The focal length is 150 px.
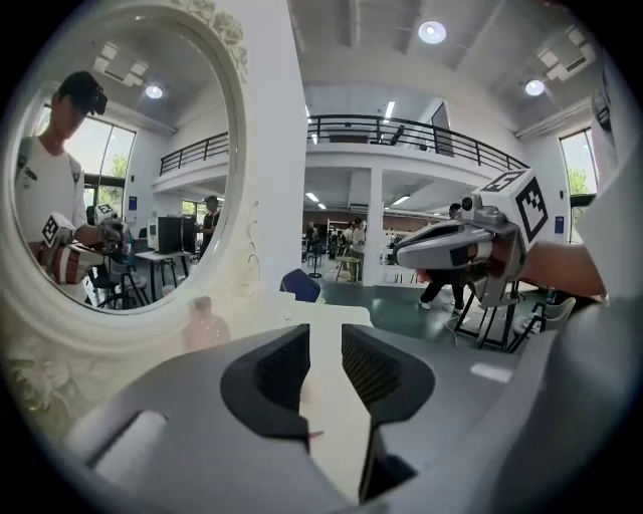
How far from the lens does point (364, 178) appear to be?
3.074m

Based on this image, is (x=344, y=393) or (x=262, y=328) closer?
(x=344, y=393)

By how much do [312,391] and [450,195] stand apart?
15.643 ft

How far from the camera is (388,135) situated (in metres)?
2.566

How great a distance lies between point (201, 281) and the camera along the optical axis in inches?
10.13

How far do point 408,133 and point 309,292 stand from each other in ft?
12.377

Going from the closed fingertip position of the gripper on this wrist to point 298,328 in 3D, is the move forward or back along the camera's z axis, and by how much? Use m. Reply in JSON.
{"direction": "back", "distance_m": 0.022}

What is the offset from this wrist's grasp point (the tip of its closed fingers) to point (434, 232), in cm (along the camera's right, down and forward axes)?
(12.4, -8.0, 4.8)

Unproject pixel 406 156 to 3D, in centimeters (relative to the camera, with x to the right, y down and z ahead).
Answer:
(153.2, -185.2, 233.8)

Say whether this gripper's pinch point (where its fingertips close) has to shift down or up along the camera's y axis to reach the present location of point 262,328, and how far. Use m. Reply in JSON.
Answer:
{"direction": "down", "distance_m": 0.116}

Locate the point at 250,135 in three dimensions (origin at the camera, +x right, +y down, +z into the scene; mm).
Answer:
(-202, -330, 328)

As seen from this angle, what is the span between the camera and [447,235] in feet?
0.416

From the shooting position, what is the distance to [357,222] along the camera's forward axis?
343.9 centimetres

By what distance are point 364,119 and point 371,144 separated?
2.376 ft

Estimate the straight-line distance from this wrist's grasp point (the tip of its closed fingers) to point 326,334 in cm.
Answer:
38.0

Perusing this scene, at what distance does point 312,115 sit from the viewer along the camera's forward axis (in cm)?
247.8

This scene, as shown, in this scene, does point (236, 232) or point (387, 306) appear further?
point (387, 306)

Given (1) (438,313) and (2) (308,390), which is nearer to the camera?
(2) (308,390)

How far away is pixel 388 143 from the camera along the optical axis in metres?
2.622

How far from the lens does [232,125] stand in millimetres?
286

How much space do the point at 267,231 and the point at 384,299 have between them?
2558mm

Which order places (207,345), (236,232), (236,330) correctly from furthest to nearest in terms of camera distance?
1. (236,232)
2. (236,330)
3. (207,345)

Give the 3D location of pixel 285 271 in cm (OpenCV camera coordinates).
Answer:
(-21.5, 9.3, 83.1)

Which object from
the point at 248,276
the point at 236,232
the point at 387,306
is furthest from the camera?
the point at 387,306

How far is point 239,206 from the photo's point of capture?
0.345 m

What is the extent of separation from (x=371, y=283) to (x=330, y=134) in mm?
3231

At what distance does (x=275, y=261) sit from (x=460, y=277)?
2.088 ft
